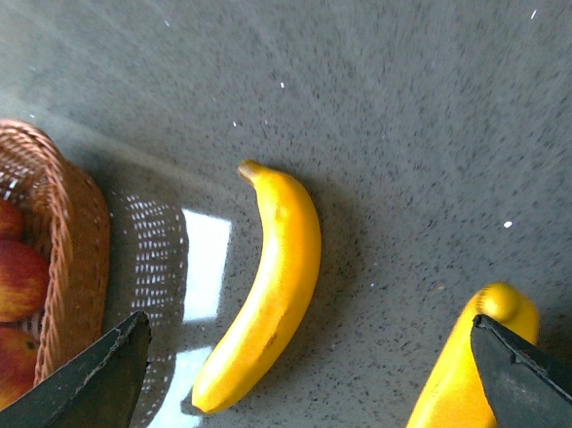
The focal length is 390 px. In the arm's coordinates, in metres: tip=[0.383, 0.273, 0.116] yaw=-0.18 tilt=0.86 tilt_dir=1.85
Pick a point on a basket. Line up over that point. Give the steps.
Basket: pixel (16, 164)
Where the gripper would land: (410, 327)
Offset right in the picture ≈ -0.380 m
Offset up in the picture ≈ 0.160 m
Picture right, in the arm's axes = (cos(yaw), sin(yaw)) = (cos(-0.18), sin(-0.18)) = (0.984, -0.179)
Picture up, in the arm's axes = (-sin(yaw), cos(yaw)) = (0.179, 0.984)
Move = offset right × picture right + offset up × picture up = -0.380 × (0.984, -0.179) + 0.160 × (0.179, 0.984) = (-0.345, 0.225) m
Target = tip + move = (0.383, 0.273) + (-0.345, 0.225) = (0.038, 0.498) m
Length of the move = √((-0.345)² + 0.225²) = 0.412 m
Already lined up (within 0.02 m)? 0.412 ≥ 0.02, so no
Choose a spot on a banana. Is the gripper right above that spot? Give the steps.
Banana: pixel (260, 333)
Where the gripper would land: (410, 327)
Offset right in the picture ≈ -0.089 m
Offset up in the picture ≈ -0.005 m
Picture right, in the arm's axes = (cos(yaw), sin(yaw)) = (cos(-0.18), sin(-0.18)) = (0.984, -0.179)
Picture up, in the arm's axes = (-sin(yaw), cos(yaw)) = (0.179, 0.984)
Move = offset right × picture right + offset up × picture up = -0.089 × (0.984, -0.179) + (-0.005) × (0.179, 0.984) = (-0.088, 0.011) m
Target = tip + move = (0.383, 0.273) + (-0.088, 0.011) = (0.295, 0.284) m
Length of the move = √((-0.088)² + 0.011²) = 0.089 m
Lined up (within 0.02 m)? 0.089 ≥ 0.02, so no
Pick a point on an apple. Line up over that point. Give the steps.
Apple: pixel (7, 271)
Where the gripper would land: (410, 327)
Offset right in the picture ≈ -0.318 m
Offset up in the picture ≈ 0.041 m
Picture right, in the arm's axes = (cos(yaw), sin(yaw)) = (cos(-0.18), sin(-0.18)) = (0.984, -0.179)
Picture up, in the arm's axes = (-sin(yaw), cos(yaw)) = (0.179, 0.984)
Move = offset right × picture right + offset up × picture up = -0.318 × (0.984, -0.179) + 0.041 × (0.179, 0.984) = (-0.306, 0.097) m
Target = tip + move = (0.383, 0.273) + (-0.306, 0.097) = (0.077, 0.370) m
Length of the move = √((-0.306)² + 0.097²) = 0.321 m
Already lined up (within 0.02 m)? 0.321 ≥ 0.02, so no
